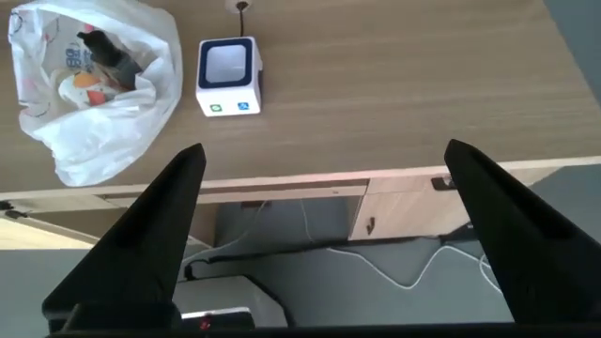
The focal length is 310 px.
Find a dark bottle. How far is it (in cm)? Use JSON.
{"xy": [122, 69], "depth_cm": 45.8}
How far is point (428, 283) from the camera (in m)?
1.05
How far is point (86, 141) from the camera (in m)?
0.42
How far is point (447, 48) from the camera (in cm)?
55.1
